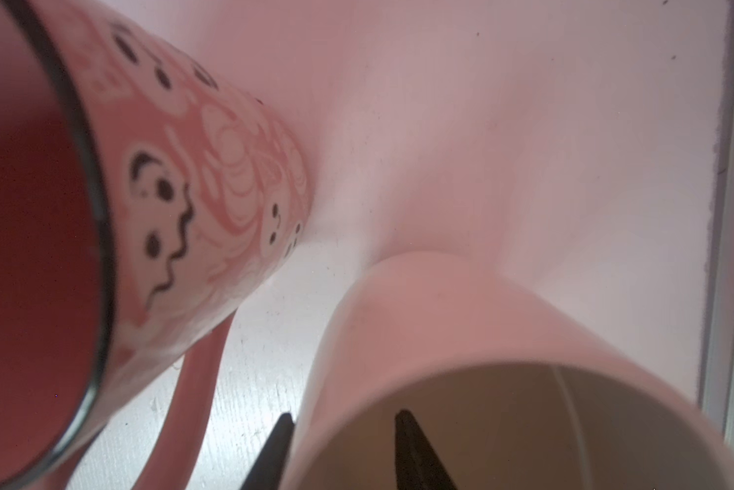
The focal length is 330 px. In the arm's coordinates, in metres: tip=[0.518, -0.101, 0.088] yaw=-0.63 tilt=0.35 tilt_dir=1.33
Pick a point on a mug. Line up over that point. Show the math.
Mug: at (97, 187)
Where the gripper would land: (356, 328)
Offset right in the image ≈ -0.024 m
Offset up in the image ≈ 0.064 m
Image right, in the arm's axes = (cos(yaw), sin(yaw)) = (cos(-0.63), sin(-0.63)) = (0.808, -0.589)
Image up, in the arm's axes = (-sin(yaw), cos(yaw)) = (0.589, 0.808)
Move = offset right · image right + offset up · image up = -0.024 · (0.808, -0.589) + 0.064 · (0.589, 0.808) = (0.018, 0.066) m
Goal = tip + move = (0.518, -0.101) + (0.018, 0.066) = (0.536, -0.035) m
Length of the move = √(0.018² + 0.066²) = 0.068 m
Lined up to begin with (within 0.02 m)? 0.068 ≥ 0.02, so no
